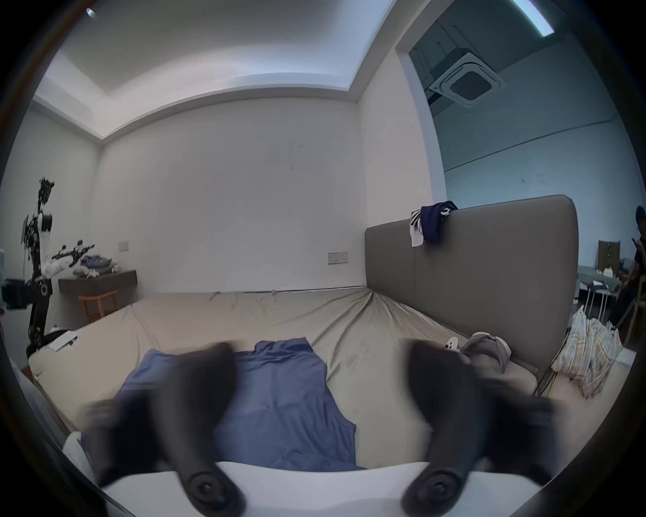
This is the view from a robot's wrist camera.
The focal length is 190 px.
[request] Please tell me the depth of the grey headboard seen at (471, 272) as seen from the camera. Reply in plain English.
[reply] Estimated at 1.8ft.
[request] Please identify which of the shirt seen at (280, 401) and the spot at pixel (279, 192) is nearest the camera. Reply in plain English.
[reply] Pretty sure it's the shirt seen at (280, 401).
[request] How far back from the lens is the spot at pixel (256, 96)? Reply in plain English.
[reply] The camera is 4.3ft from the spot at pixel (256, 96).
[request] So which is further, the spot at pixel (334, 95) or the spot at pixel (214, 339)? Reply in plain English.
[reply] Farther: the spot at pixel (334, 95)
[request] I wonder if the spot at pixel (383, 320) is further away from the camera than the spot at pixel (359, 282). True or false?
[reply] False
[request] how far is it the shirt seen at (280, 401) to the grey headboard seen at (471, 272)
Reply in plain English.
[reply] Roughly 2.4ft in a straight line.
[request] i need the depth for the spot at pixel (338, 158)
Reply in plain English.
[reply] 5.2ft, roughly.
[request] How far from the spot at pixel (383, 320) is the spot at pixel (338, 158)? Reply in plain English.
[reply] They're about 4.6ft apart.
